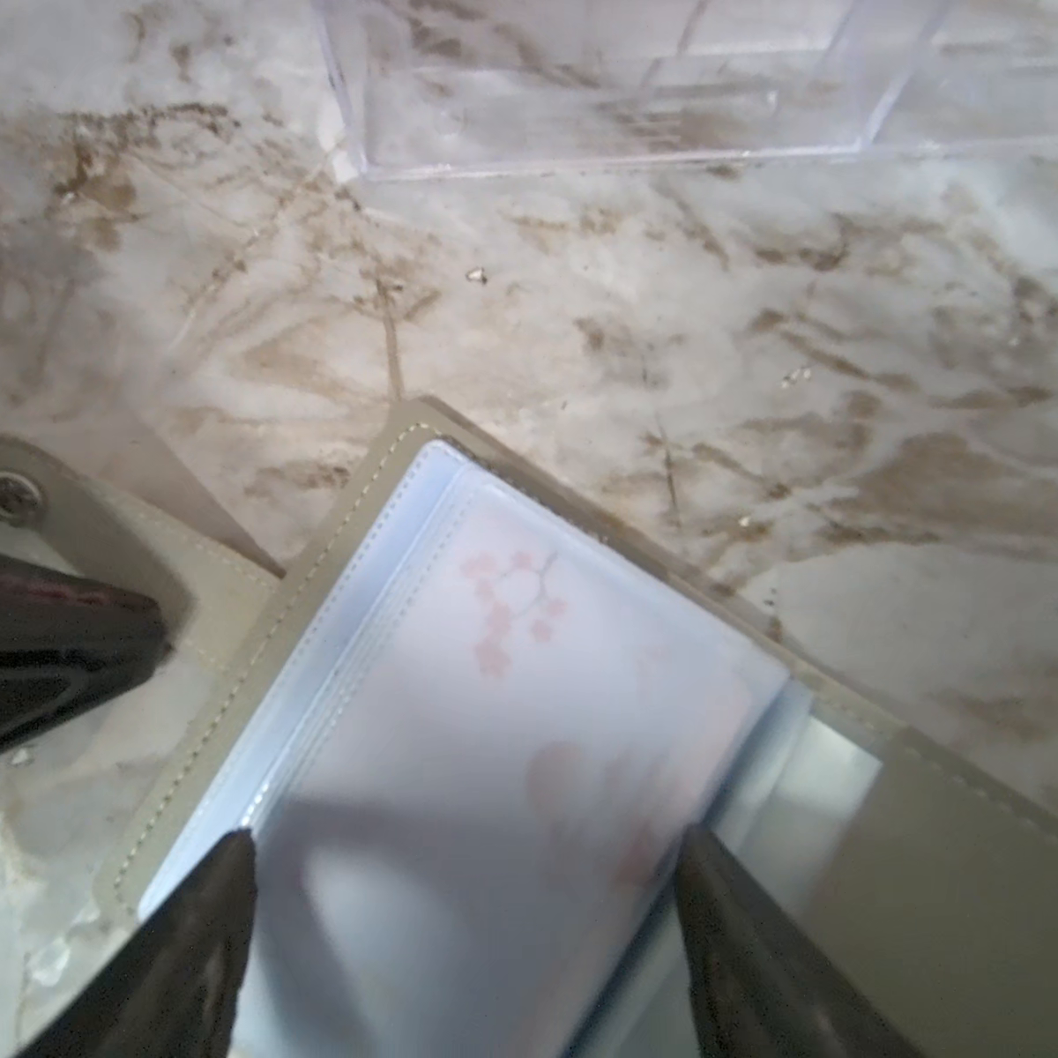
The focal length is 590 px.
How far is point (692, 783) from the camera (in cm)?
9.4
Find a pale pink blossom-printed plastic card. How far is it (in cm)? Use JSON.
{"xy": [506, 718], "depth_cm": 9.8}
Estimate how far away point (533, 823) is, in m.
0.10
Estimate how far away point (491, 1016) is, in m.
0.09
